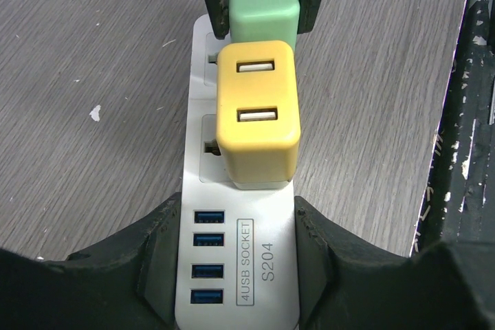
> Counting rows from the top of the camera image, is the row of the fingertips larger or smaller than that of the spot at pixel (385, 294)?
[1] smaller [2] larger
1
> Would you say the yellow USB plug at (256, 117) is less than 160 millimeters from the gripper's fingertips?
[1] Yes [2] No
1
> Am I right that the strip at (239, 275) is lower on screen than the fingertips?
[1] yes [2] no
1
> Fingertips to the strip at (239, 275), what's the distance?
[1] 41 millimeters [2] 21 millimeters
1
